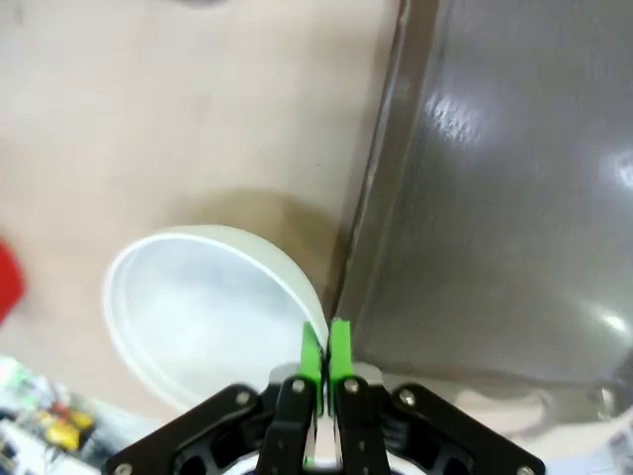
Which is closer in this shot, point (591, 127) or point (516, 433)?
point (591, 127)

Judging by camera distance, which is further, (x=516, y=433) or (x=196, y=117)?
(x=516, y=433)

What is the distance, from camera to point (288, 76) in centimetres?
15.4

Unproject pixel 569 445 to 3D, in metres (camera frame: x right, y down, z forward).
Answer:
(0.261, 0.210, 0.271)

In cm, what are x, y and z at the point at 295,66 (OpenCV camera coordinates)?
(-1.2, -8.2, 15.2)

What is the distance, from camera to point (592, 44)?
0.123 metres

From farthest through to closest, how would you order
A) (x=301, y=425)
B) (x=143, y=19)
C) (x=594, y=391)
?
(x=594, y=391) > (x=143, y=19) > (x=301, y=425)

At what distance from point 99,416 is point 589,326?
0.788 m

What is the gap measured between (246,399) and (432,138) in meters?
0.135

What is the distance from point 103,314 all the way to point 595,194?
0.337 m

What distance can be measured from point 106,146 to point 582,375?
1.217 feet

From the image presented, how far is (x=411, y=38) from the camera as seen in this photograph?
0.139 meters

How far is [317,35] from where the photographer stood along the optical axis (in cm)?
14.4

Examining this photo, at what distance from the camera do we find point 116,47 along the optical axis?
0.490ft

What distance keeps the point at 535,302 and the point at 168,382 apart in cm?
22.0

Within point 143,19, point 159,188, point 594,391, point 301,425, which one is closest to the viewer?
point 301,425

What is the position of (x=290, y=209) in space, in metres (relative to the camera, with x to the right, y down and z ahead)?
(-0.016, -0.019, 0.184)

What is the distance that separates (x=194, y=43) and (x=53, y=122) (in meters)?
0.108

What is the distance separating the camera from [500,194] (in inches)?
6.54

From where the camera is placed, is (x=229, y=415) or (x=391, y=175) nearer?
(x=229, y=415)

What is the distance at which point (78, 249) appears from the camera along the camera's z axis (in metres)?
0.210

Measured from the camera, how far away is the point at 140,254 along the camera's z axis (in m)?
0.153

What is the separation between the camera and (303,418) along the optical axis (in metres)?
0.086
